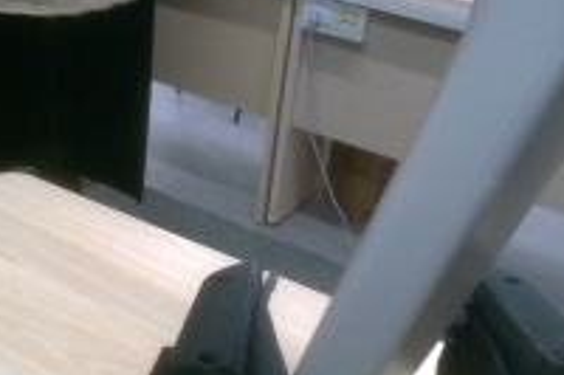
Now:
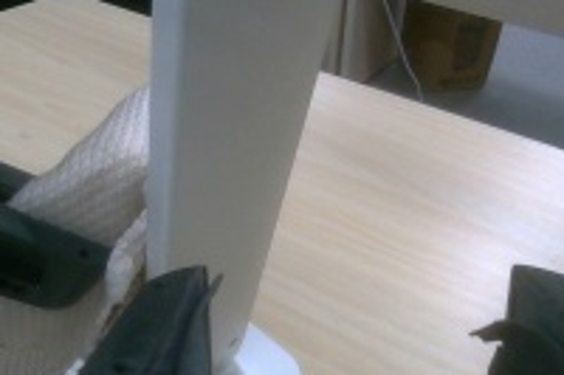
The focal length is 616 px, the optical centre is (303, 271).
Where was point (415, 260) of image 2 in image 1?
out of view
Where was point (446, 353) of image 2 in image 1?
out of view
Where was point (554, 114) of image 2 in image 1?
hidden
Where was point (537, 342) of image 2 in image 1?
on the gripper
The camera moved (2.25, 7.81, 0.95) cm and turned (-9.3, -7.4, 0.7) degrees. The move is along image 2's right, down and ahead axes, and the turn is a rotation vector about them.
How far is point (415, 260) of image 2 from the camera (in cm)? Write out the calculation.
In image 1: out of view, so can't triangulate
Estimated depth ≈ 32.8 cm
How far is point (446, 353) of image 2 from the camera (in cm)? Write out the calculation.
In image 1: out of view, so can't triangulate
Estimated depth ≈ 28.1 cm
